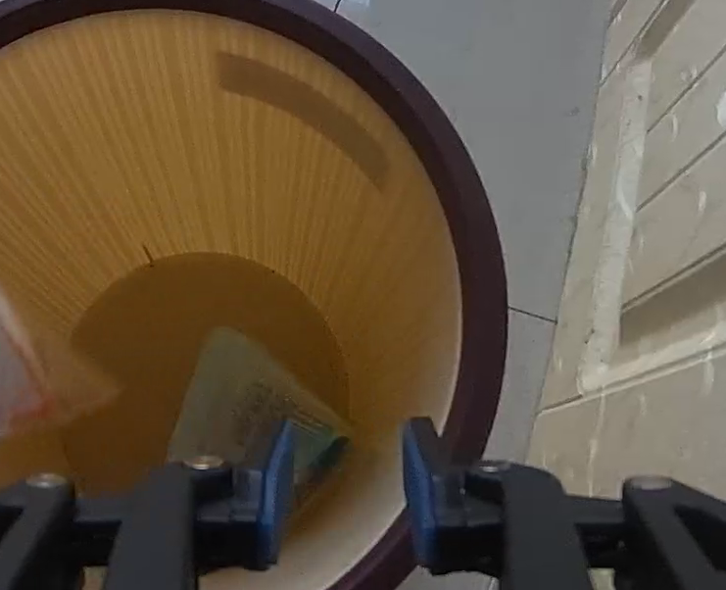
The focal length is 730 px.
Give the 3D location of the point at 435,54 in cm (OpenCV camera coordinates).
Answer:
(5.9, -19.3, 56.4)

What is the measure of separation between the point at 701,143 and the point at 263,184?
0.718 feet

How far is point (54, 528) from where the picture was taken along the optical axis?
7.8cm

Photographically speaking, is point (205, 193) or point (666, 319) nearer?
point (666, 319)

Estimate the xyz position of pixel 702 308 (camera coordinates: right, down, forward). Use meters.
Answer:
(0.126, 0.006, 0.251)

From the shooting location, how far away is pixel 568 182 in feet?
1.783

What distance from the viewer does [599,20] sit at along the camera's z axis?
59.0cm

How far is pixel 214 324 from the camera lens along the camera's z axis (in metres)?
0.478

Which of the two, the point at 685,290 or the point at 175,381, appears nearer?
the point at 685,290

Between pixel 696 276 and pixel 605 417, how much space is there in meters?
0.081

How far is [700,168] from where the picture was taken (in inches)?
11.20

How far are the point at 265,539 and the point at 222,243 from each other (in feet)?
1.286

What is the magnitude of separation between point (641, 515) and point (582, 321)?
0.323m

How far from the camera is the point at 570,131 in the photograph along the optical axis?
0.556 m

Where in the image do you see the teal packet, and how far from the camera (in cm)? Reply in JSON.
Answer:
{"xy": [261, 408], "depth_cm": 43.2}

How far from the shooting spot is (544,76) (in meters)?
0.568

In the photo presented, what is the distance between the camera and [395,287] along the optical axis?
32.1cm

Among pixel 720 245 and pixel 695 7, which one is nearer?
pixel 720 245
